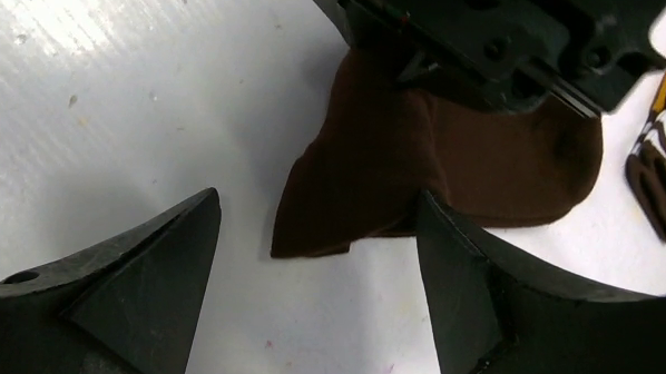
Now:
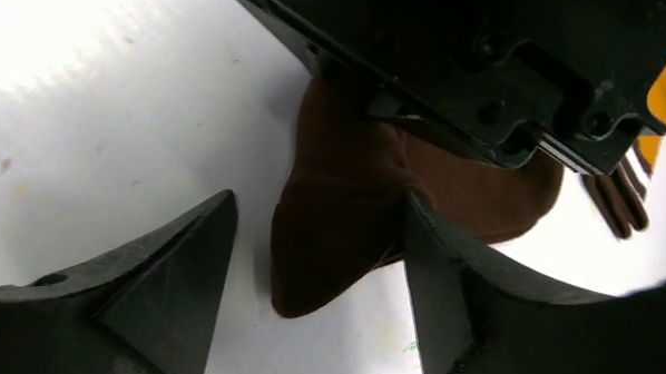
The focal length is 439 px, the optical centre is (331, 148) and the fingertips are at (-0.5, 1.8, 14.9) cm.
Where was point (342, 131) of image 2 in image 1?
[371, 98]
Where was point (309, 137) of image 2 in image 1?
[338, 102]
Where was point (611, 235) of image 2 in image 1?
[657, 239]
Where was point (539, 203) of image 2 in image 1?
[574, 191]
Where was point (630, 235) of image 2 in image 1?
out of view
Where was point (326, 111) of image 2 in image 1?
[358, 78]
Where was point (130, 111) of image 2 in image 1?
[181, 64]
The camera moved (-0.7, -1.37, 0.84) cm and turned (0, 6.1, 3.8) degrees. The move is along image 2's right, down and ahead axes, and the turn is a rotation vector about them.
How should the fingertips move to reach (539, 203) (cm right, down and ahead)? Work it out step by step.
Same point in image 1: (574, 191)
Lens distortion: small
Corrected for the turn = (574, 191) rotated by (0, -6.1, -3.8) degrees = (518, 175)
Disparity in y = 175 - 203 = -28 px
Pixels from centre = 175 - 148 = 27 px
Depth = (focal length * move down - pixels from centre * move ahead) / disparity = (439 * (-1.37) - 27 * 0.84) / (-28) = (-601.43 - 22.68) / (-28) = -624.11 / (-28) = 22.3 cm
Right of the camera = (x - centre x) * depth / focal length = (539 - 331) * 22.3 / 439 = 10.6 cm
Down from the camera = (y - centre y) * depth / focal length = (203 - 148) * 22.3 / 439 = 2.8 cm
Offset = (right, down, depth) - fingertips = (10.6, 2.8, 22.3) - (-0.5, 1.8, 14.9) = (11.1, 1.0, 7.4) cm
Between the fingers? no
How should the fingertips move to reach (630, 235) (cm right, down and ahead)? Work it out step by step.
Same point in image 1: out of view, so can't triangulate
Estimated depth ~ 29.9 cm
Right of the camera ~ 20.7 cm
Down from the camera ~ 6.0 cm
Offset = (right, down, depth) - fingertips = (20.7, 6.0, 29.9) - (-0.5, 1.8, 14.9) = (21.2, 4.2, 15.0) cm
Between the fingers? no
